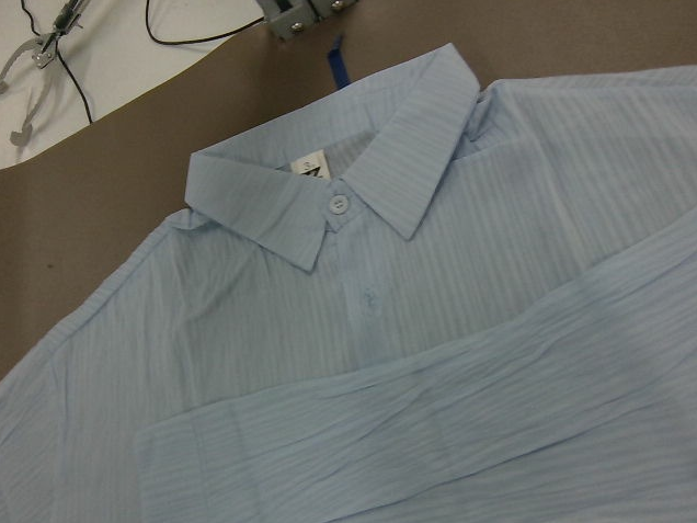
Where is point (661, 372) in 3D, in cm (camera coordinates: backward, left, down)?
(-24.0, -14.9, 5.3)

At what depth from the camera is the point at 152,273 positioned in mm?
375

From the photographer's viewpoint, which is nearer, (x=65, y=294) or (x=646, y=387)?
(x=646, y=387)

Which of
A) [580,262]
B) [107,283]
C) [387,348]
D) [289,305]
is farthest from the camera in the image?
[107,283]

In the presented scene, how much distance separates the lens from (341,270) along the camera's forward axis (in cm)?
31.7

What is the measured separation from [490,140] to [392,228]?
3.07 inches

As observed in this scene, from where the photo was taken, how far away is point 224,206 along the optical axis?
35.9 centimetres

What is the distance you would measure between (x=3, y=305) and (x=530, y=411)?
420mm

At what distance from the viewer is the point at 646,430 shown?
0.24 metres

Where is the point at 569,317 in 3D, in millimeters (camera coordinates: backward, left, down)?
(-261, -114, 29)

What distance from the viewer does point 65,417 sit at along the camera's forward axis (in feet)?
1.21

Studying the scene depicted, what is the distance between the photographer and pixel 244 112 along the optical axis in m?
0.38

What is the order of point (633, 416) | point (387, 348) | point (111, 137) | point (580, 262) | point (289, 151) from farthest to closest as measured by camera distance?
point (111, 137) → point (289, 151) → point (387, 348) → point (580, 262) → point (633, 416)

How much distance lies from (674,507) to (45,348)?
419mm

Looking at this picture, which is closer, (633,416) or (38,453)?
(633,416)

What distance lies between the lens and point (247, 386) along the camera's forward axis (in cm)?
32.1

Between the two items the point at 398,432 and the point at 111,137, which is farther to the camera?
the point at 111,137

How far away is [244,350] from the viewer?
1.078 ft

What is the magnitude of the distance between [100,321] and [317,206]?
0.19 meters

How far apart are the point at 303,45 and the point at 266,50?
3.1 centimetres

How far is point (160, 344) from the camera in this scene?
13.95 inches

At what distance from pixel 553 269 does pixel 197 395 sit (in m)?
0.23

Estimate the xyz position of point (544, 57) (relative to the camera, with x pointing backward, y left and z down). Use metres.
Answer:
(-0.305, -0.118, -0.123)
